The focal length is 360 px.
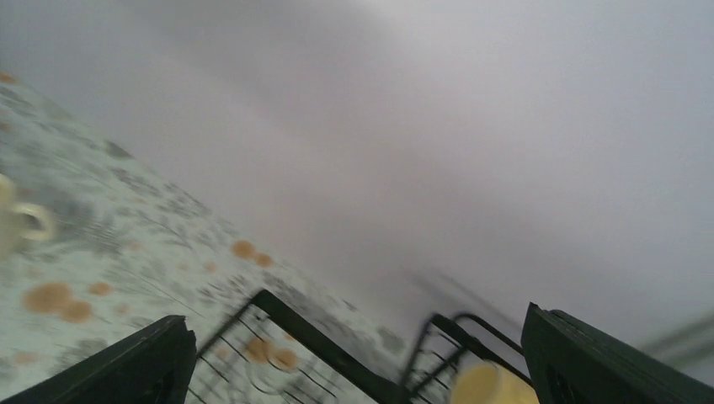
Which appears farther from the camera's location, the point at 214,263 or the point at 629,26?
the point at 214,263

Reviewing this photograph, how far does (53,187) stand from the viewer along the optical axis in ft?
1.87

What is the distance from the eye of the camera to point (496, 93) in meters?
0.38

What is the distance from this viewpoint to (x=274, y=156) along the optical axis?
1.774ft

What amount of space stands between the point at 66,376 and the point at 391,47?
396 mm

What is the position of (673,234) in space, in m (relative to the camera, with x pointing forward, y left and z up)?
(0.377, -0.331, -0.031)

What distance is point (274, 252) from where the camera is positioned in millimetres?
655

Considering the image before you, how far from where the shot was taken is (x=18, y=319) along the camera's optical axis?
434 mm

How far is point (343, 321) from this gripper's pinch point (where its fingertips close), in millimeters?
545

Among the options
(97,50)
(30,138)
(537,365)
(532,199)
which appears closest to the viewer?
(537,365)

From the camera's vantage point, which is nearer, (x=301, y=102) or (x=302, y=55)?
(x=302, y=55)

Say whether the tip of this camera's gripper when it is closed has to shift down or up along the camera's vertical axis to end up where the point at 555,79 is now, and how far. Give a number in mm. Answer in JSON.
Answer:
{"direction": "up", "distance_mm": 157}

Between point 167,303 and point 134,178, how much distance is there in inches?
10.16

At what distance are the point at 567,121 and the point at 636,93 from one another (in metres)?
0.06

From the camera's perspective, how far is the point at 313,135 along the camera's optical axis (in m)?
0.49

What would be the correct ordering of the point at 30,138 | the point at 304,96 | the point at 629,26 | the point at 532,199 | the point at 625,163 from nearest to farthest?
the point at 629,26 < the point at 625,163 < the point at 532,199 < the point at 304,96 < the point at 30,138

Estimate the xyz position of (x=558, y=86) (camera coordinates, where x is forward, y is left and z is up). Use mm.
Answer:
(352, -196, 117)

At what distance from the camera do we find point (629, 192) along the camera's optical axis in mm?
374

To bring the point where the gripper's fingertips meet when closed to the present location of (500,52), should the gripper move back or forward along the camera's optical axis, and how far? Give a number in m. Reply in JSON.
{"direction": "forward", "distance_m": 0.262}

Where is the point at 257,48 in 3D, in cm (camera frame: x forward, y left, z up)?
(45.5, 12.8, 19.9)

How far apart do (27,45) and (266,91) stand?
1.666 feet

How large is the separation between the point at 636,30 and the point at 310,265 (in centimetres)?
52.8

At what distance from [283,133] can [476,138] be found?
263 mm

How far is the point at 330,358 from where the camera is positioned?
1.688 ft

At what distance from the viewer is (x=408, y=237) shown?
518mm

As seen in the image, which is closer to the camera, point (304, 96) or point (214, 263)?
point (304, 96)

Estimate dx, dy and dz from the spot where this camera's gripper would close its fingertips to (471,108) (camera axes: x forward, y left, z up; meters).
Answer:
(0.298, -0.121, 0.139)
